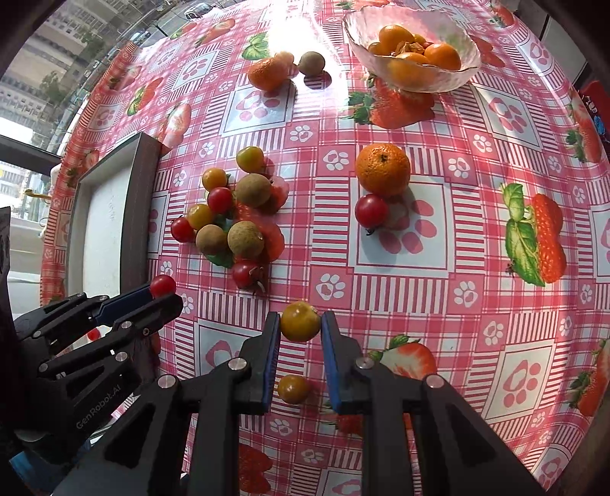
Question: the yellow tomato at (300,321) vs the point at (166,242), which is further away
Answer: I think the point at (166,242).

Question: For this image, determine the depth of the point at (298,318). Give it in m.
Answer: Somewhere near 0.109m.

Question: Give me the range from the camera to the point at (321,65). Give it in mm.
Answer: 161mm, roughly.

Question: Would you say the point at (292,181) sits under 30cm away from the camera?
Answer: Yes.

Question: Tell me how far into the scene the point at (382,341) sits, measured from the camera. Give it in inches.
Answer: Estimated at 5.6in.

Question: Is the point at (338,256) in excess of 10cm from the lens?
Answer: Yes.

